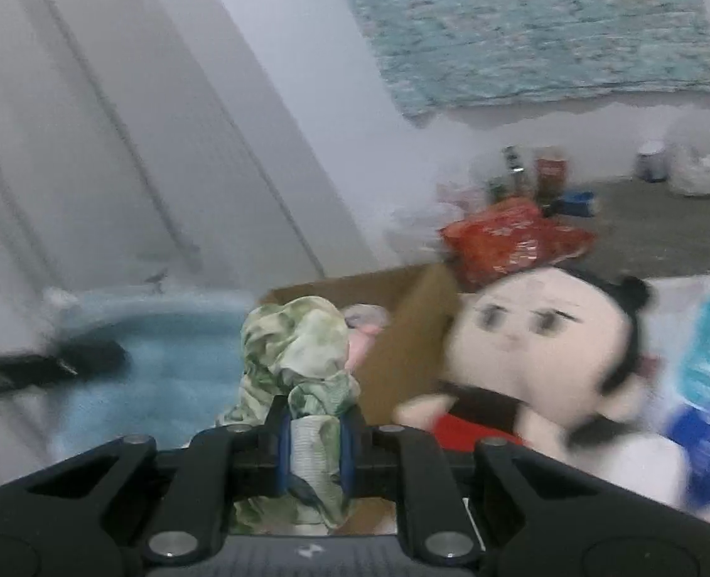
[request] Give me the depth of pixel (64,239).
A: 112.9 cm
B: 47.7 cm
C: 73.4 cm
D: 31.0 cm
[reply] A
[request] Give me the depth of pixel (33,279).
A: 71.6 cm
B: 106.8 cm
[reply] B
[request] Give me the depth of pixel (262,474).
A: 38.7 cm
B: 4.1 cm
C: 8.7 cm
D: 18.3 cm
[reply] C
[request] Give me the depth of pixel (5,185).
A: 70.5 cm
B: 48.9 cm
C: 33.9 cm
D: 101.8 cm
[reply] D
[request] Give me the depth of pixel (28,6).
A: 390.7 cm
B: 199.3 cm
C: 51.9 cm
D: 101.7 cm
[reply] D
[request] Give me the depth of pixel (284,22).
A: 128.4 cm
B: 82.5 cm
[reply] A
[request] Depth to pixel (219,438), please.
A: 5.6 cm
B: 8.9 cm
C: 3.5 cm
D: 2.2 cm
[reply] B
